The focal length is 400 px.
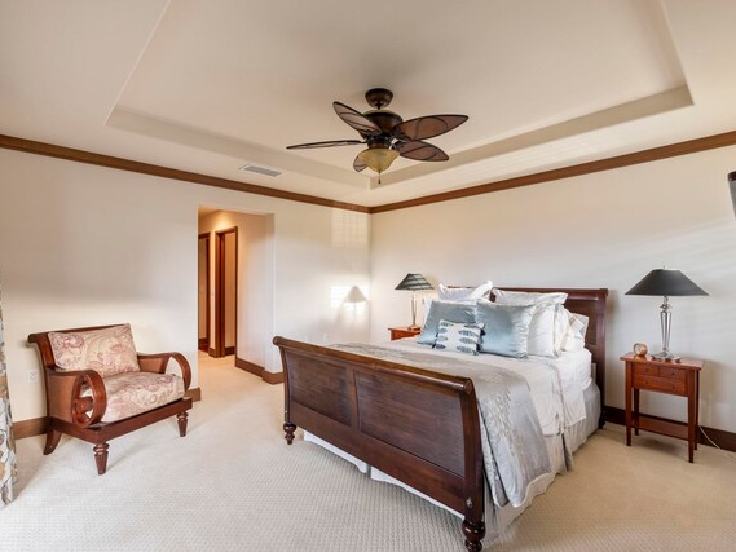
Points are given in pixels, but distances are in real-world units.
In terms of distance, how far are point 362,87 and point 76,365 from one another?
10.2 feet

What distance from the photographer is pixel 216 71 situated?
2.59 m

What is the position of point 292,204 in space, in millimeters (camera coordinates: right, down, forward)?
(-1001, -948, 5358)

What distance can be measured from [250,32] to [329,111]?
1065mm

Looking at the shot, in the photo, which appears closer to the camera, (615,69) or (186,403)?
(615,69)

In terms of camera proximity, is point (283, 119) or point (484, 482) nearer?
point (484, 482)

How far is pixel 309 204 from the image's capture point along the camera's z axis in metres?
5.54

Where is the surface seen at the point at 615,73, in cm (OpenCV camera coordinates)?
(159, -131, 263)

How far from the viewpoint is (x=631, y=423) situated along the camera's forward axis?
11.1ft

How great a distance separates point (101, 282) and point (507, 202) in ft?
14.2

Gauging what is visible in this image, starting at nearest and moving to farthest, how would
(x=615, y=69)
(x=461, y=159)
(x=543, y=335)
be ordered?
(x=615, y=69) < (x=543, y=335) < (x=461, y=159)

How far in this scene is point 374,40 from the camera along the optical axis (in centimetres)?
224

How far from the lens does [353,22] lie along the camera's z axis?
2.09 meters

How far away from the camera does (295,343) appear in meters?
3.15

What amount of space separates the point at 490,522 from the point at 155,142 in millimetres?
3730

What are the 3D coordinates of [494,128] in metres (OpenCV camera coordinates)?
(1.11, -1.30, 3.57)

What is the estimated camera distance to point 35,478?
271 cm

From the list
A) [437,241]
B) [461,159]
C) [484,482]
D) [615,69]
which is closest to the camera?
[484,482]

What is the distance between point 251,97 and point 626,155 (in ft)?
11.0

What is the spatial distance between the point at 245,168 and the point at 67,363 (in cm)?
238

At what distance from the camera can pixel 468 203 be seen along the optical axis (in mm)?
5043

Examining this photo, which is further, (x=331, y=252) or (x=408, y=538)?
(x=331, y=252)

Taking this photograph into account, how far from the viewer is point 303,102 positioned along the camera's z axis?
3.04m
